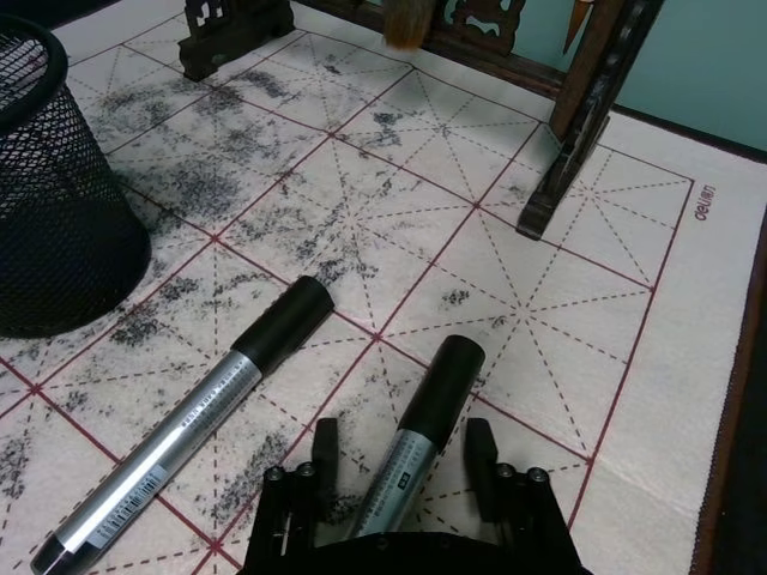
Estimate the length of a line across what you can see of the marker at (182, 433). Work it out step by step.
Actual span ~ 1.7 cm
Edges: (165, 417), (198, 448)
Span in pixels = sqrt((198 - 165)**2 + (448 - 417)**2) = 45 px
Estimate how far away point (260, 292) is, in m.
0.22
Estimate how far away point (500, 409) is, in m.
0.19
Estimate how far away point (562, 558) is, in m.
0.11
